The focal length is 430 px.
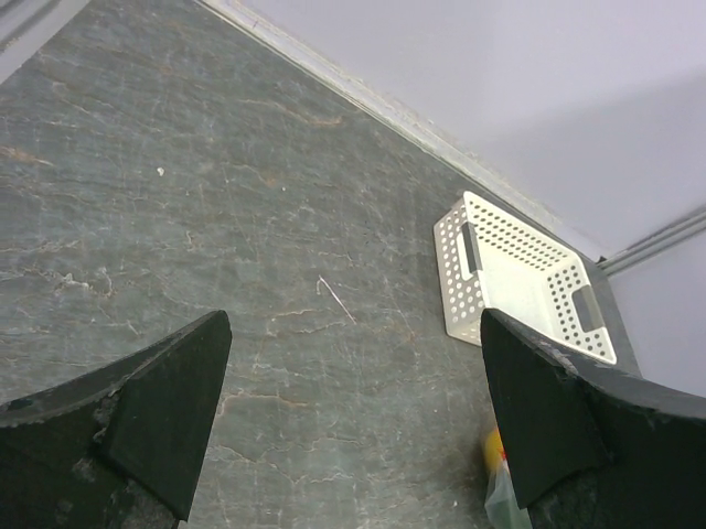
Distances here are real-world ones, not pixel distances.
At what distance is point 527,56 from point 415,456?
632 millimetres

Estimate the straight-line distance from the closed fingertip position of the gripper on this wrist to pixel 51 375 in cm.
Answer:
27.5

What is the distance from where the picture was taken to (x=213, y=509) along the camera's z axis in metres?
0.322

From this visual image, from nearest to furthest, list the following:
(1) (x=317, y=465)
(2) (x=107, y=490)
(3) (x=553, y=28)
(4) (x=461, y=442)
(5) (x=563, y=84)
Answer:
1. (2) (x=107, y=490)
2. (1) (x=317, y=465)
3. (4) (x=461, y=442)
4. (3) (x=553, y=28)
5. (5) (x=563, y=84)

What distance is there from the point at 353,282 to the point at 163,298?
0.220 meters

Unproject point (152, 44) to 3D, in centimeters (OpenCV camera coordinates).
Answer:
(-25.4, -26.9, 52.3)

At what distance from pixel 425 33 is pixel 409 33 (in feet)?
0.080

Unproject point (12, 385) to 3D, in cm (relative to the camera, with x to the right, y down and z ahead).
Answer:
(-23.6, 8.3, 28.9)

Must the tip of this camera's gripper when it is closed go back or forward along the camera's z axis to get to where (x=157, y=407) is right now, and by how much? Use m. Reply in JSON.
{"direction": "back", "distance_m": 0.054}

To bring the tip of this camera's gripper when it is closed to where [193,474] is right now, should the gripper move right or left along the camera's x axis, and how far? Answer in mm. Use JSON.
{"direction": "left", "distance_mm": 43}

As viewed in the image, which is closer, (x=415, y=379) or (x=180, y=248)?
(x=180, y=248)

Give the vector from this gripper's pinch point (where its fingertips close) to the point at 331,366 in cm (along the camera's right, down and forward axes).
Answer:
(-2.7, 8.7, 29.7)

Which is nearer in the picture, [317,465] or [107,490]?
[107,490]

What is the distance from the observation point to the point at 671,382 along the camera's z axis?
851 millimetres

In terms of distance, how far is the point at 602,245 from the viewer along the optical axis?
1040mm

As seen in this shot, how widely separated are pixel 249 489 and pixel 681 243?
1036 mm

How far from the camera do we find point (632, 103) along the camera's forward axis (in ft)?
2.449

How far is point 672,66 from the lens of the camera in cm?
69.3

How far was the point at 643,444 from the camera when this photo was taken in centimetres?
6.4

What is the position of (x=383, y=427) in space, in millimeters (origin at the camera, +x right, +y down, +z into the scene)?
(24, 170, 447)

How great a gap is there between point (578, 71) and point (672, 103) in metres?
0.189

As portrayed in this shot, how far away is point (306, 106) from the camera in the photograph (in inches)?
25.39

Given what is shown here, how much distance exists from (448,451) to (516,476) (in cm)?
39.9

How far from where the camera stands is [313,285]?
1.589 ft

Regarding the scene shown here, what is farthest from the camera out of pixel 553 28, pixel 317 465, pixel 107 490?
pixel 553 28

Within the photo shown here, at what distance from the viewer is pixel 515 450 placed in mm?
117

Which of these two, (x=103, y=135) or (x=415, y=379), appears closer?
(x=103, y=135)
